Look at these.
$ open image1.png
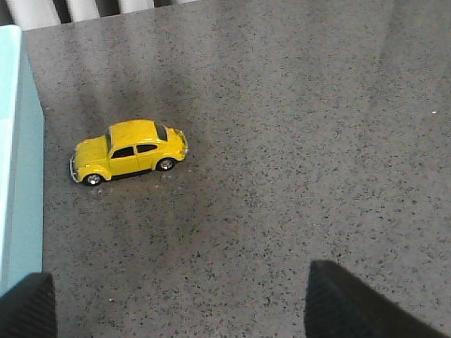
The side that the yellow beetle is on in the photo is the left.
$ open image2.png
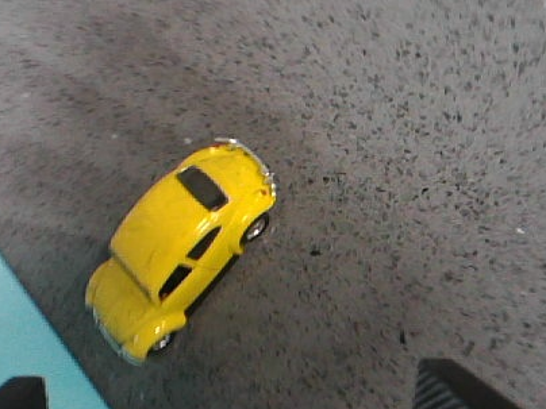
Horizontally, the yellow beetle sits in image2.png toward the left.
